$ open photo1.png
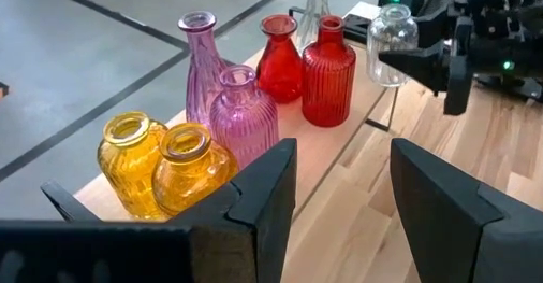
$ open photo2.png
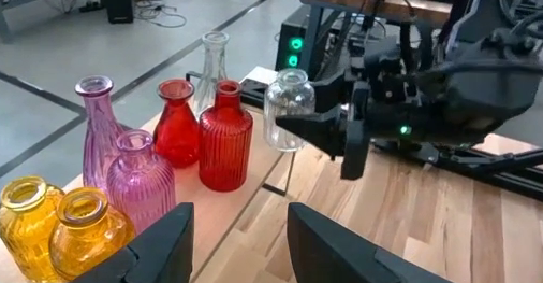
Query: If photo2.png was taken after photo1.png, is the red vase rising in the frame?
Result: No.
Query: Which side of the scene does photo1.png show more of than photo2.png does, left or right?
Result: Left.
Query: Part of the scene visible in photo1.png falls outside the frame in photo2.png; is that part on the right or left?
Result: Left.
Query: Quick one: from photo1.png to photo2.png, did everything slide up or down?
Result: Down.
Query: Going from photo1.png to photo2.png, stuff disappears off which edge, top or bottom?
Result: Bottom.
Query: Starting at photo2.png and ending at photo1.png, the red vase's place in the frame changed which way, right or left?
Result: Right.
